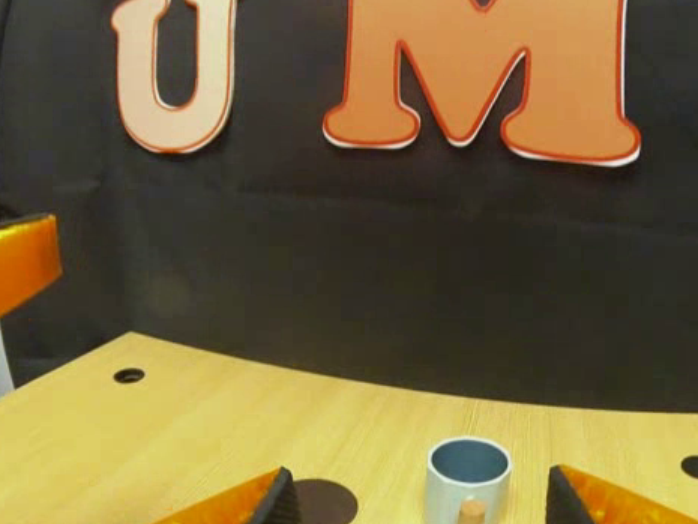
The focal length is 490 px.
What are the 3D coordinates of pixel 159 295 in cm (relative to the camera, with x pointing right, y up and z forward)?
(-31.8, -5.6, 78.7)

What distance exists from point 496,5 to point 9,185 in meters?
0.80

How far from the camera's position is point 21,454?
0.45m

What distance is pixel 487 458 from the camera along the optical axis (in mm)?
394

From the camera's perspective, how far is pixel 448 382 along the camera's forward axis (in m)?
0.63

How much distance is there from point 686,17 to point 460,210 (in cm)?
36.6

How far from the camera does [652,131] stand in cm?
43.3

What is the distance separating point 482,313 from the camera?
58.0 centimetres

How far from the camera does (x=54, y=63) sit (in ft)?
2.27

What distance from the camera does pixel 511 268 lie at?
1.801 feet

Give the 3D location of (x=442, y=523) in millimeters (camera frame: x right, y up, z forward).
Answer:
(74, -250, 360)

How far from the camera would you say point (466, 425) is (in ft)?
1.87

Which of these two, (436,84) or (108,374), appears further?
(108,374)

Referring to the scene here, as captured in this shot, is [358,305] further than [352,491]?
Yes

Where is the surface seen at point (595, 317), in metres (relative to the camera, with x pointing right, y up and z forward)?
(0.289, -0.070, 0.529)

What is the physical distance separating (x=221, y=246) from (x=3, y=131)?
0.50 meters

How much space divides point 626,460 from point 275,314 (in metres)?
0.52

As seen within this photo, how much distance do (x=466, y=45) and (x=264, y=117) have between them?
26.9 cm

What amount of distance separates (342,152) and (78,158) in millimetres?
491

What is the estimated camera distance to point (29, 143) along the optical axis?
28.00 inches

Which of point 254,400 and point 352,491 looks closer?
point 352,491
